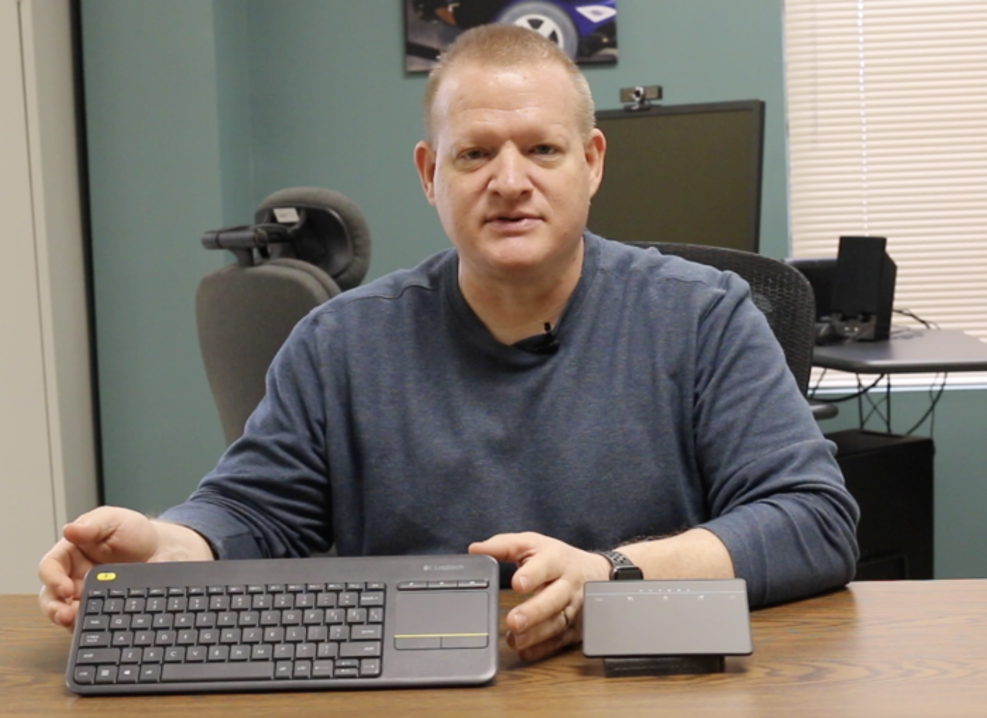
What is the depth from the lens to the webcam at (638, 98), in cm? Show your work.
Opposite edges: (619, 98), (662, 97)
True span parallel to the image plane ≈ 10.3 cm
Span in the image = sqrt((662 - 619)^2 + (98 - 97)^2) = 43 px
Focal length ≈ 1200 px
Distance = focal length * true span / span in the image = 1200 * 10.3 / 43 = 287.4 cm
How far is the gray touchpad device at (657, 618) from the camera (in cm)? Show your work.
Opposite edges: (582, 619), (749, 617)
True span parallel to the image plane ≈ 14.2 cm
Span in the image = sqrt((749 - 582)^2 + (619 - 617)^2) = 167 px
Distance = focal length * true span / span in the image = 1200 * 14.2 / 167 = 102.0 cm
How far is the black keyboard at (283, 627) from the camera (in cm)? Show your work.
Opposite edges: (73, 629), (498, 618)
True span parallel to the image plane ≈ 36.8 cm
Span in the image = sqrt((498 - 73)^2 + (629 - 618)^2) = 425 px
Distance = focal length * true span / span in the image = 1200 * 36.8 / 425 = 103.9 cm
